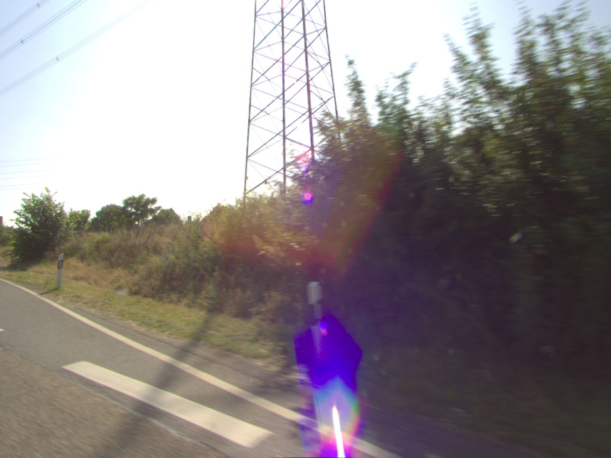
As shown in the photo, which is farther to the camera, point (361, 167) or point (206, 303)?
point (206, 303)

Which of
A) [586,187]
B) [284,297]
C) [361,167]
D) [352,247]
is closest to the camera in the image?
[586,187]

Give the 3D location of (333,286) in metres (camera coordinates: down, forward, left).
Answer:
(0.95, 6.40, -0.48)

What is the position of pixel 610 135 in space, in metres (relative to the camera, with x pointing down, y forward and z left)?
(-0.98, 4.04, -3.31)

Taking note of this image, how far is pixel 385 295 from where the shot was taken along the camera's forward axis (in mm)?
5578

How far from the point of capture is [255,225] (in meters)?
10.2

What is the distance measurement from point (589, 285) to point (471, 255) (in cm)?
200

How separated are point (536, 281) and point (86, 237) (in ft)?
81.2

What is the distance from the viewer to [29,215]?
2422 centimetres

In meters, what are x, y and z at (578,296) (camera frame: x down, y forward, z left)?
(0.69, 3.93, -2.90)

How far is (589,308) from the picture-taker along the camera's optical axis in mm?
3809

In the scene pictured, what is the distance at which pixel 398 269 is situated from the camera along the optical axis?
5.19m

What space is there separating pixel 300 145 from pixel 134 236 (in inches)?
532

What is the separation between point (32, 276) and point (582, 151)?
767 inches

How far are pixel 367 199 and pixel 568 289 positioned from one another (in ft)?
7.98

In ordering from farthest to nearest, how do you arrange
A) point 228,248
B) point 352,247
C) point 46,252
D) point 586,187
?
point 46,252
point 228,248
point 352,247
point 586,187

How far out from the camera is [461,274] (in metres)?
5.24

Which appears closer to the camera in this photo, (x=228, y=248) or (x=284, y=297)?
(x=284, y=297)

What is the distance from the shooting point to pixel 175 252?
12556mm

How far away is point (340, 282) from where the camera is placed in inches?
222

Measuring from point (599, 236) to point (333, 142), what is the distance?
347cm

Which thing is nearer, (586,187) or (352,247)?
(586,187)

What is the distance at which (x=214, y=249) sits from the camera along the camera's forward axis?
1166cm
